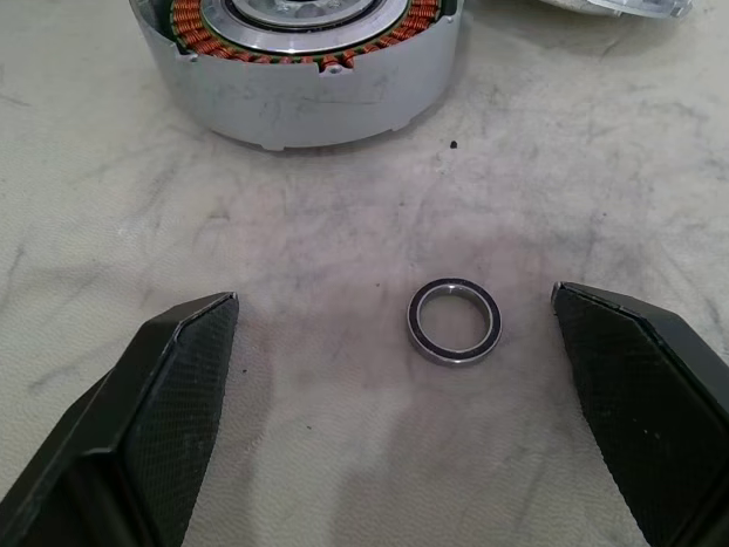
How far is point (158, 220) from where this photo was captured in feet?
0.391

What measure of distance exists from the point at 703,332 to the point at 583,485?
0.160 ft

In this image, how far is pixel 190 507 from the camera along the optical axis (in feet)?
0.243

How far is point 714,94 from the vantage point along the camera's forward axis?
147mm

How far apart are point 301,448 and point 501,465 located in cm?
3.9

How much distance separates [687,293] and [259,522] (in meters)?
0.109

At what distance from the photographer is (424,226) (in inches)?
4.70

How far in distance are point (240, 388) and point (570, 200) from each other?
9.7 centimetres

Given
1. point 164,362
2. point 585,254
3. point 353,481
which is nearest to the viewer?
point 164,362

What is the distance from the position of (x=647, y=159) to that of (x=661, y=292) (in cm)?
4.4

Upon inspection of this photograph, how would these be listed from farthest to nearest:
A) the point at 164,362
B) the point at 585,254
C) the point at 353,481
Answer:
1. the point at 585,254
2. the point at 353,481
3. the point at 164,362

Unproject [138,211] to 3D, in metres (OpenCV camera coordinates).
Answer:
(-0.060, -0.017, 0.121)

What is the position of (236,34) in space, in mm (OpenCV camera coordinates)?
(-35, -64, 122)

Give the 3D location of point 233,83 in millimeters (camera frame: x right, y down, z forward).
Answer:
(-33, -48, 114)

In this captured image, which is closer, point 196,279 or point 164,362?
point 164,362

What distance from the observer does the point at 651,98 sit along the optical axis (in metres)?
0.145

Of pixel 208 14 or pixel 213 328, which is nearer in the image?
pixel 213 328

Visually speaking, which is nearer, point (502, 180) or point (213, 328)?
point (213, 328)

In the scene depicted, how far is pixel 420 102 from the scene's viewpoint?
131 mm

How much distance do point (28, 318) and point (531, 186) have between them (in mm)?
130

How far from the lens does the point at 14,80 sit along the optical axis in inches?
5.89

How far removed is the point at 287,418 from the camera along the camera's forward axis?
0.311 feet

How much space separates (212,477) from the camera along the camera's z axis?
3.48 inches
